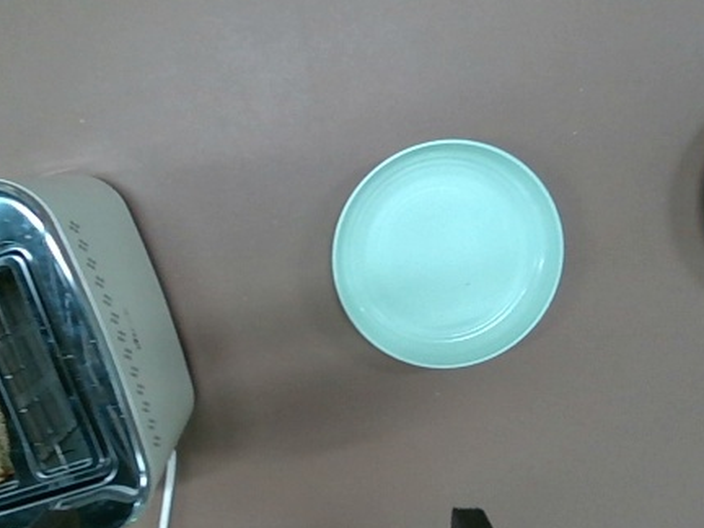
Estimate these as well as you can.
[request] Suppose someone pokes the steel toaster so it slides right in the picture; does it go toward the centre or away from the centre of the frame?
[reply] toward the centre
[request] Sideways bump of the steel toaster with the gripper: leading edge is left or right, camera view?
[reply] left
